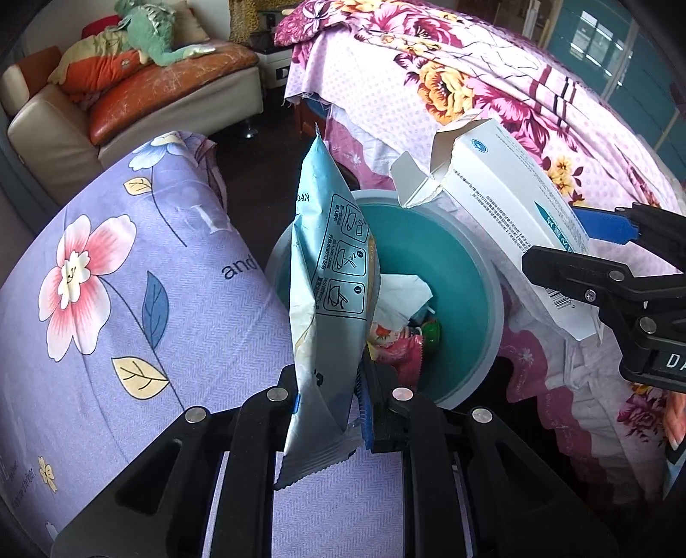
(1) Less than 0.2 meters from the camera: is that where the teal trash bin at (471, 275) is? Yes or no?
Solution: No.
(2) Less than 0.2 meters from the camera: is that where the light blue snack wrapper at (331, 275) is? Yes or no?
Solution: Yes.
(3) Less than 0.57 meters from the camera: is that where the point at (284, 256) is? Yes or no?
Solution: Yes.
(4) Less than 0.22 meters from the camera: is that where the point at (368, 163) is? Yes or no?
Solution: No.
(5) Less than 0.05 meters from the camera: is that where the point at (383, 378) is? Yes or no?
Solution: No.
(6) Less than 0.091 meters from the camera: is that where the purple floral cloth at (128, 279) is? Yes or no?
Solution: No.
